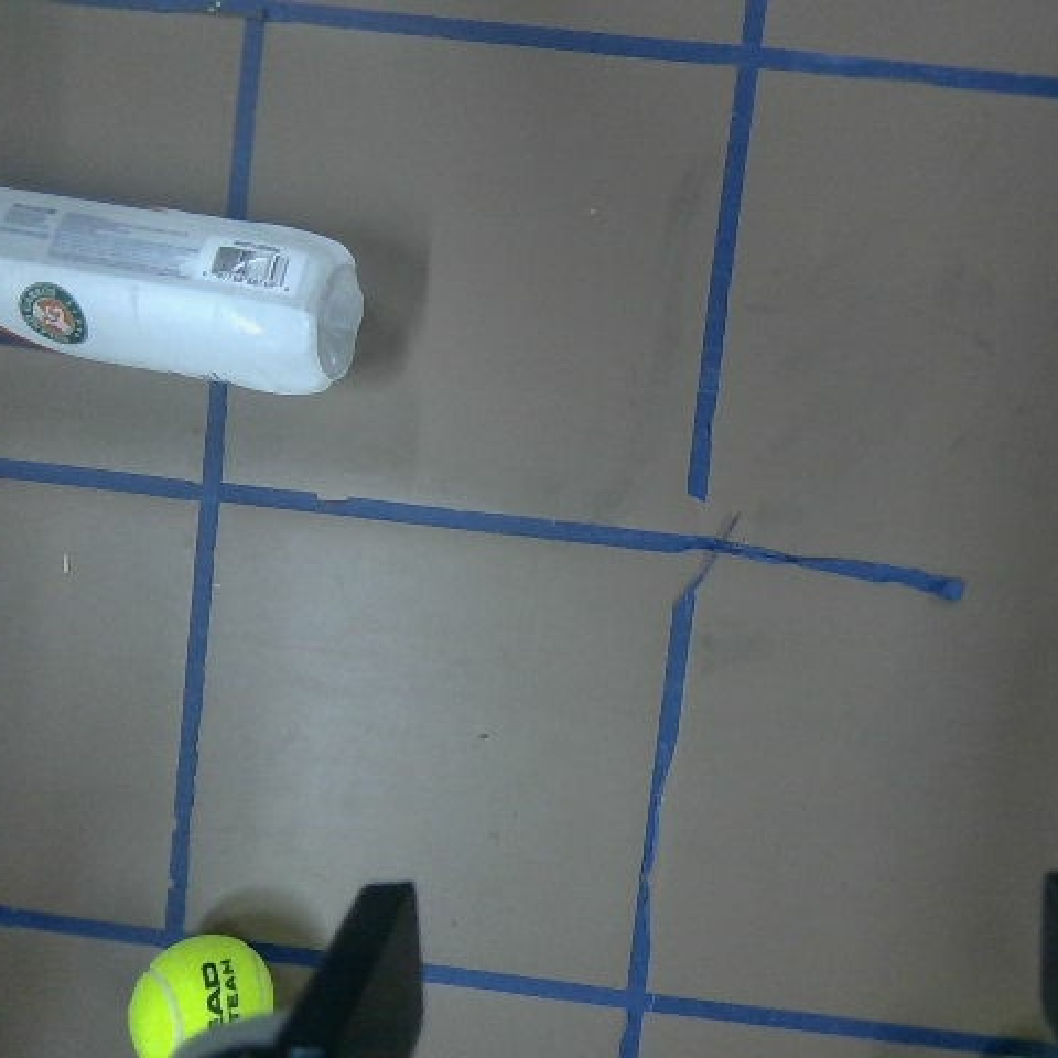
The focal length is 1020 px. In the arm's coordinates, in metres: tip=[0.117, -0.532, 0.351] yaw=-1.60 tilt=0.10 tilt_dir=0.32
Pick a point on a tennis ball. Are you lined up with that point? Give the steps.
Tennis ball: at (206, 981)
Where the gripper would land: (704, 639)
Offset right in the picture ~ -0.241 m
Offset up in the picture ~ -0.153 m
Picture right, in the arm's axes = (cos(yaw), sin(yaw)) = (cos(-1.60), sin(-1.60)) = (-0.029, -1.000)
Picture up, in the arm's axes = (-sin(yaw), cos(yaw)) = (1.000, -0.029)
Move = offset right * picture right + offset up * picture up = -0.241 * (-0.029, -1.000) + (-0.153) * (1.000, -0.029) = (-0.146, 0.245) m
Goal = tip + move = (0.117, -0.532) + (-0.146, 0.245) = (-0.029, -0.287) m
Length of the move = sqrt((-0.146)**2 + 0.245**2) = 0.285 m
Lined up (within 0.02 m)? 0.285 >= 0.02, so no
